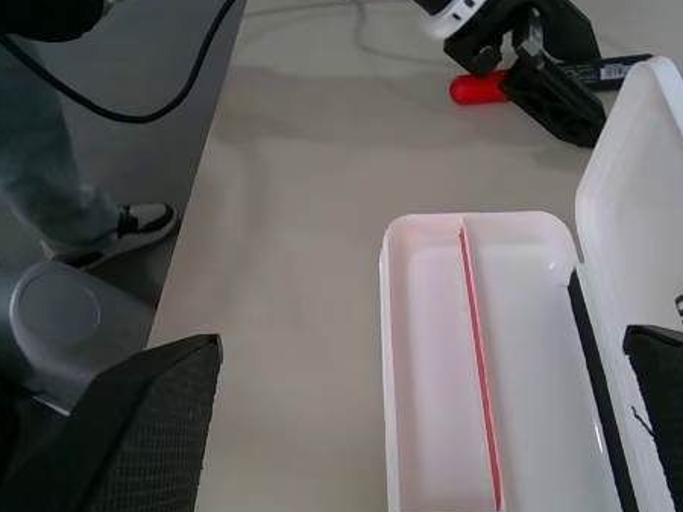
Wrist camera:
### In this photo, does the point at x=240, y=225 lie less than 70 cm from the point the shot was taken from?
Yes

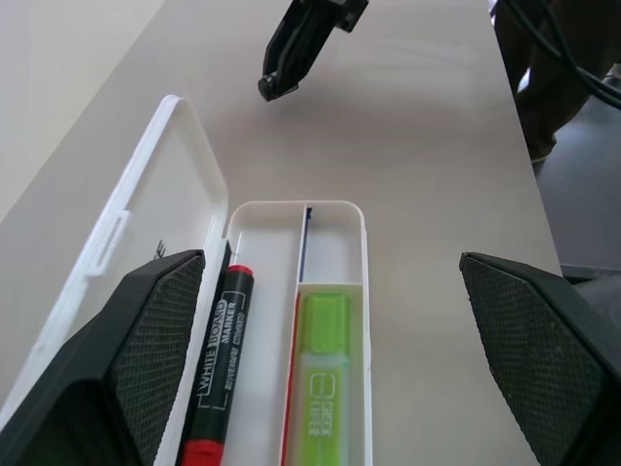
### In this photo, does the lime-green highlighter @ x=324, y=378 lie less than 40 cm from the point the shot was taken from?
Yes

